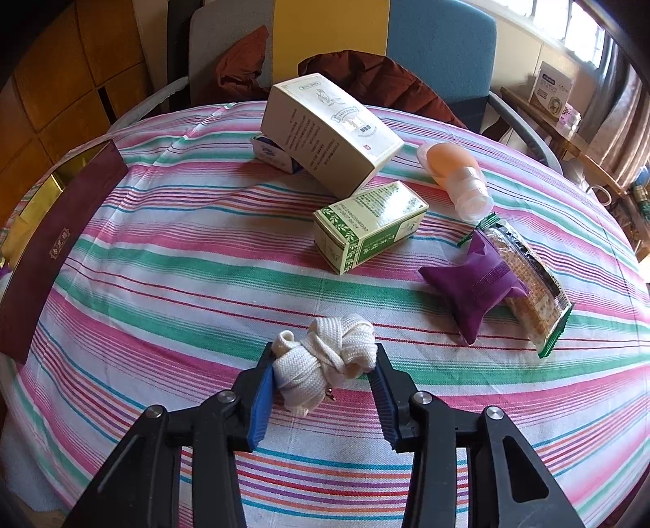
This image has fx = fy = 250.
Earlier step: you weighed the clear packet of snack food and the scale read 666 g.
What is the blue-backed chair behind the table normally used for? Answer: It is normally used for sitting on.
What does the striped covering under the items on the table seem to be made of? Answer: It seems to be made of woven fabric.
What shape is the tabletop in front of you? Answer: Round
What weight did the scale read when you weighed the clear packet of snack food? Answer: The scale read 666 g.
I'd like the distance from the camera to the knotted white strap at (325, 362). I need it in cm. Answer: about 10.0 centimeters
